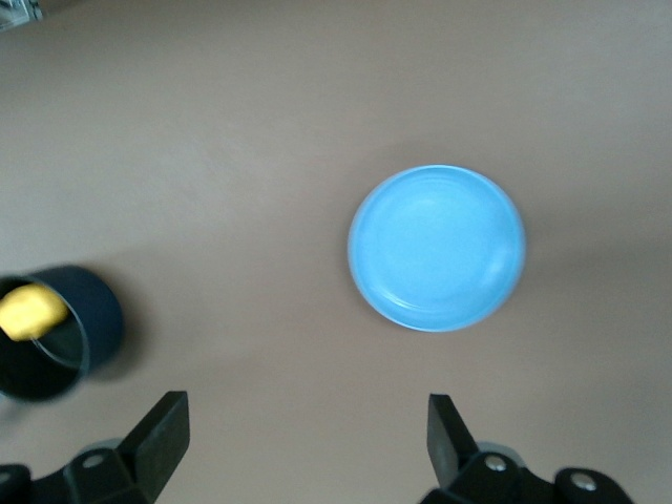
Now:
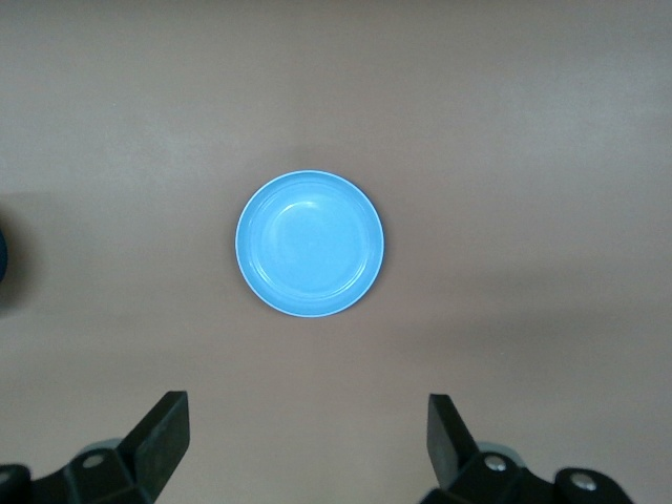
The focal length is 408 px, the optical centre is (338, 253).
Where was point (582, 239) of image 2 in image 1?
out of view
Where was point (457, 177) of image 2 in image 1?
[595, 139]
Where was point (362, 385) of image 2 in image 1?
[516, 395]
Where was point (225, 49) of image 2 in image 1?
[301, 53]
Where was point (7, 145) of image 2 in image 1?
[103, 204]
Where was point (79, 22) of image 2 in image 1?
[147, 62]
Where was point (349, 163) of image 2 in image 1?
[461, 149]
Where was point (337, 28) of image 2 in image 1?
out of view
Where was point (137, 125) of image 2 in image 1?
[223, 156]
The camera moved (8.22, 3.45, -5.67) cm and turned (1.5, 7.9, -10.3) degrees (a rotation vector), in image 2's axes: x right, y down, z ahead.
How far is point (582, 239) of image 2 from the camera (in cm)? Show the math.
Match in image 1: out of view, so can't triangulate
Depth by eye ≈ 56.5 cm
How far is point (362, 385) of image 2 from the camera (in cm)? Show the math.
Match in image 1: (516, 395)
Lens distortion: small
Corrected for the turn = (516, 395) rotated by (-1.5, -7.9, 10.3) degrees = (427, 424)
Parallax in x = 427 − 362 = 65 px
Pixels from centre = 427 − 338 = 89 px
Depth = (focal length × move right − pixels from centre × move ahead) / parallax = (408 × 8.22 − 89 × (-5.67)) / 65 = (3353.76 − (-504.63)) / 65 = 3858.39 / 65 = 59.4 cm
